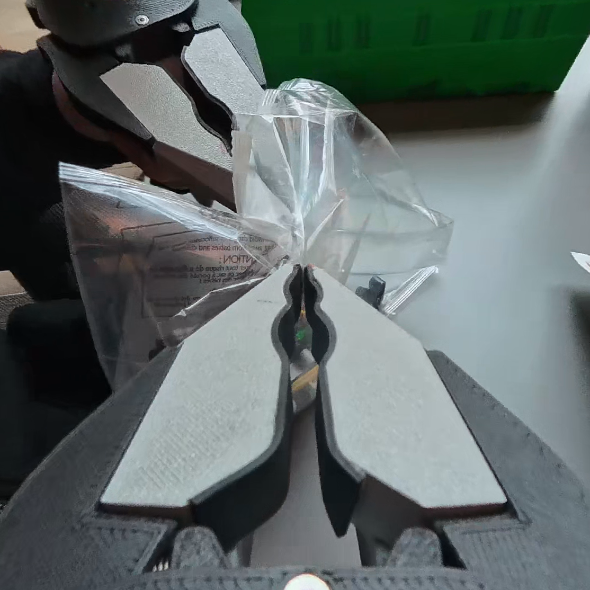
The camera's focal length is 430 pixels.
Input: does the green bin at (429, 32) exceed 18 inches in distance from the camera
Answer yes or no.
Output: no
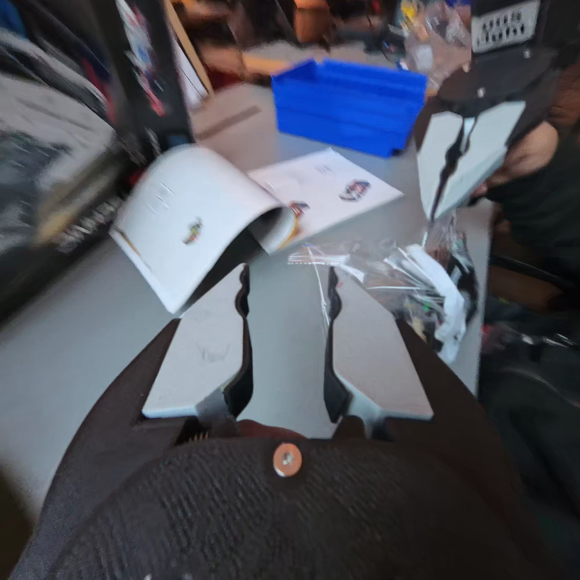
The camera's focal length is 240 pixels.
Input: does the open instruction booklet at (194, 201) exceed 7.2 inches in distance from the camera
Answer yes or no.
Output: yes
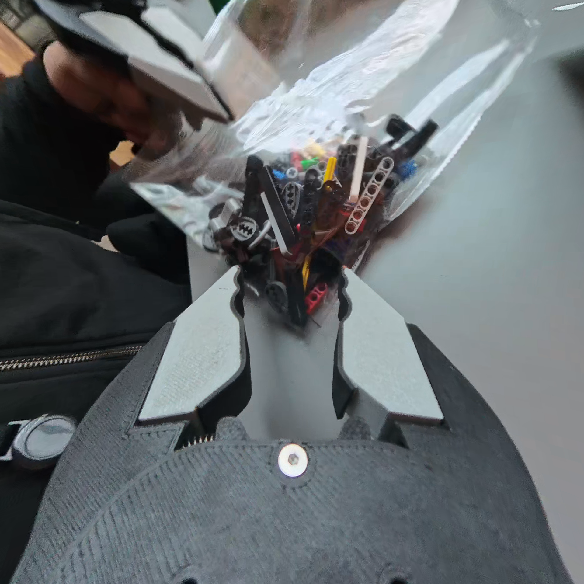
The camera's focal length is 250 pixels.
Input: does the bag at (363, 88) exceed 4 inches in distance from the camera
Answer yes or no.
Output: yes
